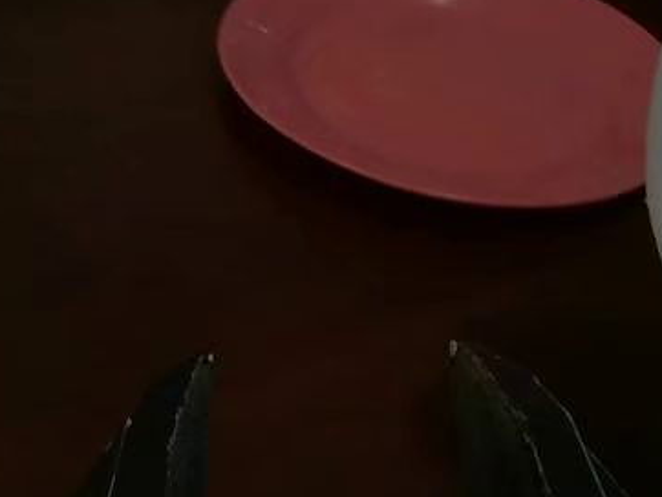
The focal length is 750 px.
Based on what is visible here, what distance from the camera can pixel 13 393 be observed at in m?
0.21

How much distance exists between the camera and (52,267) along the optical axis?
243 mm

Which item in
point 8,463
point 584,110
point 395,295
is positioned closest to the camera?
point 8,463

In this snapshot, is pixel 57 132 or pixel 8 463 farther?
pixel 57 132

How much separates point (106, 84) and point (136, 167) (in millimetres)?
57

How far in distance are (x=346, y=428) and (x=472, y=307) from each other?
0.215ft

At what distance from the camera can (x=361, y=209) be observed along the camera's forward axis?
277 mm

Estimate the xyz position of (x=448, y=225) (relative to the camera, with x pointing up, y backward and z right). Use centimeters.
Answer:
(0.8, -27.5, 4.3)

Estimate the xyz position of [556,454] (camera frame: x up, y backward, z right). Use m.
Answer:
(-0.022, -0.081, 0.024)

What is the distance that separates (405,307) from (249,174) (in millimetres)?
83

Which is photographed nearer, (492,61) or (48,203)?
(48,203)

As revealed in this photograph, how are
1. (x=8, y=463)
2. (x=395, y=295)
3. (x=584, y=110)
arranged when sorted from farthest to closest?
1. (x=584, y=110)
2. (x=395, y=295)
3. (x=8, y=463)

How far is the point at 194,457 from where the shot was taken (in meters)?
0.09

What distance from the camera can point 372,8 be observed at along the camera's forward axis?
37.7 centimetres

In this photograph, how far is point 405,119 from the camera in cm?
31.8

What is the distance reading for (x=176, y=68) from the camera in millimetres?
330

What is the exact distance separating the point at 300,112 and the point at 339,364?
124 millimetres

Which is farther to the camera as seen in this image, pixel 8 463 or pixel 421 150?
pixel 421 150

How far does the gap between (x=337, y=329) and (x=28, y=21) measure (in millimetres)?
230

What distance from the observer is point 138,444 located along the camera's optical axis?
8.0 centimetres

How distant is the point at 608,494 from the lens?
0.08 meters

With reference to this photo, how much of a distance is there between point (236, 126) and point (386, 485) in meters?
0.17

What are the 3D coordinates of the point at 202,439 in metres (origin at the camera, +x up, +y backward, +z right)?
(-0.025, -0.093, -0.016)
